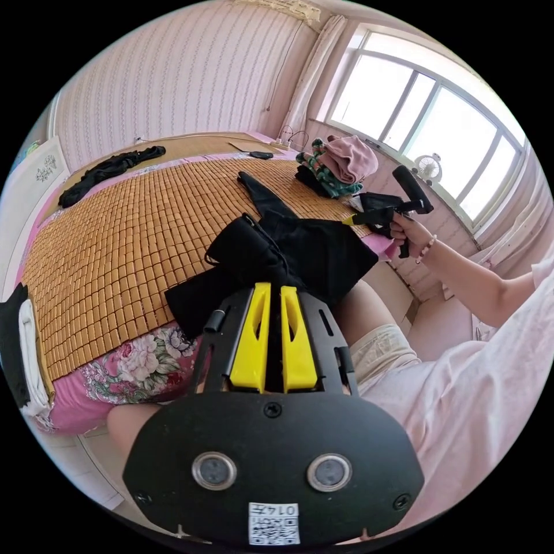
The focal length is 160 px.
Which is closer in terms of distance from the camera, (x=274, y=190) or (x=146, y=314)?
(x=146, y=314)

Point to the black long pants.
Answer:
(323, 253)

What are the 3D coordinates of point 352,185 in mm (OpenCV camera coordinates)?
(399, -524, 732)

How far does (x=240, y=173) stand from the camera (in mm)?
669

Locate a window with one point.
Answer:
(426, 109)

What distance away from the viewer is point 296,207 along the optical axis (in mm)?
639

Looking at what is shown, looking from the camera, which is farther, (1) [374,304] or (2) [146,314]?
(1) [374,304]

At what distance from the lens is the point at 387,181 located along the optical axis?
1.203 m

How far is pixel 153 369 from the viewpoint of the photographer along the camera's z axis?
0.775 ft

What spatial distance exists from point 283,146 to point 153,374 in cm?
177.6

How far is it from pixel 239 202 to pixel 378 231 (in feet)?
2.239

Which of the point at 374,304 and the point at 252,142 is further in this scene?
the point at 252,142

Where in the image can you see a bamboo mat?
[127,230]

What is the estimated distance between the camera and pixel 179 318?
0.973 feet

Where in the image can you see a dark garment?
(109, 171)

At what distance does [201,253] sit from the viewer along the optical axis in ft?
1.308

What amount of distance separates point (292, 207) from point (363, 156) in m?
0.526

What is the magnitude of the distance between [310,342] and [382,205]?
92.8 centimetres

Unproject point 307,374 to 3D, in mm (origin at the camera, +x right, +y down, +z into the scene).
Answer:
(12, 39, 63)

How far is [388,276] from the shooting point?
1.494 metres

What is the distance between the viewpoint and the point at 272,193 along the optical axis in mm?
629
